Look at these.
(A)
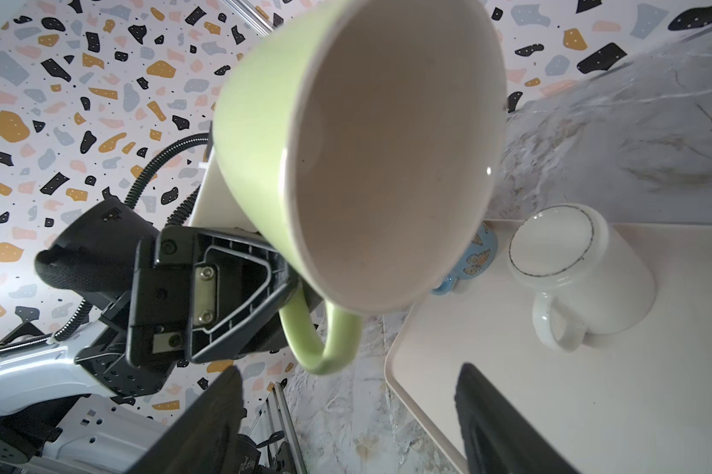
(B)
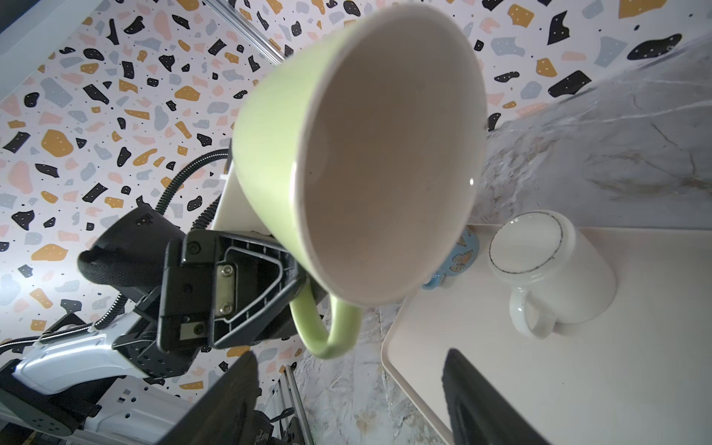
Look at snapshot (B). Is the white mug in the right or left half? right
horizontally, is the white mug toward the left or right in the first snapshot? right
